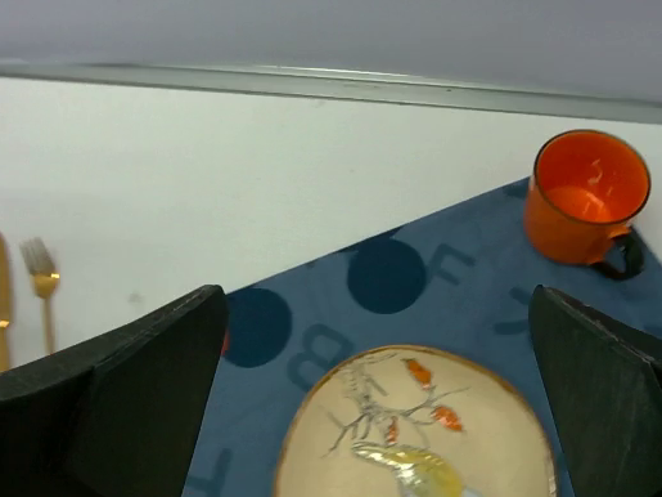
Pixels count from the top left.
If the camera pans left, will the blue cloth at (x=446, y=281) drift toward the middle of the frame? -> no
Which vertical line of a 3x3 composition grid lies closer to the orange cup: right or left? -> right
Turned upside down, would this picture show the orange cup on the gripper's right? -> no
